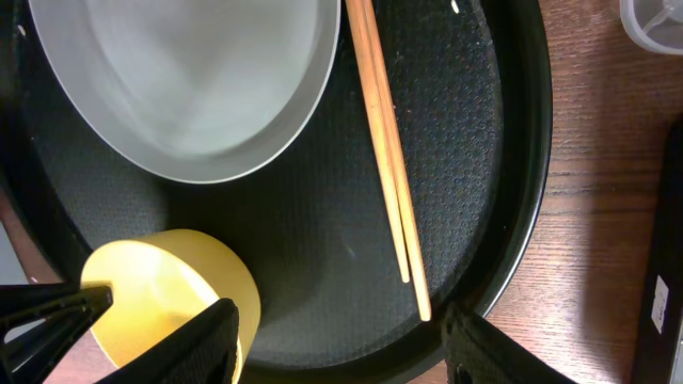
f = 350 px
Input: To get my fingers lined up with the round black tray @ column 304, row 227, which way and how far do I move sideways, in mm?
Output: 21 mm left
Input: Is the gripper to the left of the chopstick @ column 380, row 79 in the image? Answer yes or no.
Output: yes
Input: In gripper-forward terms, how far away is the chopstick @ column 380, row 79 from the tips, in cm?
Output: 10.3 cm
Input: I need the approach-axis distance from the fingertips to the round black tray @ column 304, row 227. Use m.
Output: 0.113 m
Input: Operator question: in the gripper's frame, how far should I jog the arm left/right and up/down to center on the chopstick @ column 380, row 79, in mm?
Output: 20 mm right, then 51 mm up
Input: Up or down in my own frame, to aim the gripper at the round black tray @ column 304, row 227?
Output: down
